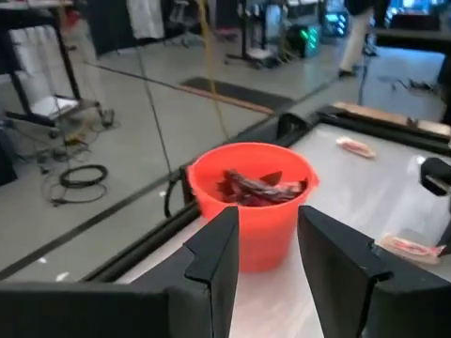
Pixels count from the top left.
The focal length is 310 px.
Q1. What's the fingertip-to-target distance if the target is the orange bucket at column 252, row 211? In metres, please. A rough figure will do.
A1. 0.22

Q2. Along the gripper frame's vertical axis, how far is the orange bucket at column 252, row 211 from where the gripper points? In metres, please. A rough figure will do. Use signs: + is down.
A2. 0.09

